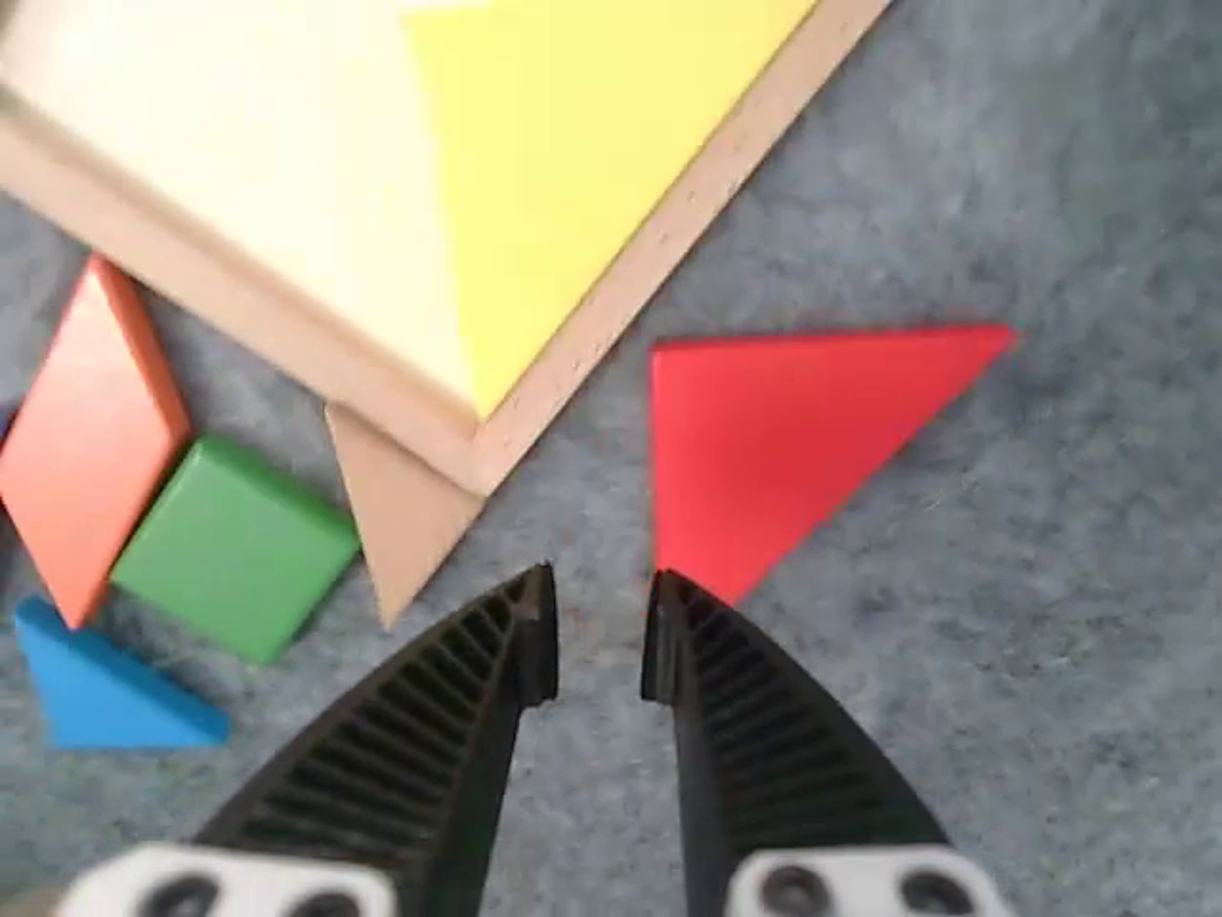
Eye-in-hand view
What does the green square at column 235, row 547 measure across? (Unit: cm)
3.6 cm.
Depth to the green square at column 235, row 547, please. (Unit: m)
0.168 m.
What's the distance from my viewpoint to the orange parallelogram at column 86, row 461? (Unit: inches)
6.3 in.
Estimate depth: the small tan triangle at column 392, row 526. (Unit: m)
0.168 m.
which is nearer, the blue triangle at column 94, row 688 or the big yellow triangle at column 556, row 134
The big yellow triangle.
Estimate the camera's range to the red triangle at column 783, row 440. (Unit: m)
0.167 m.
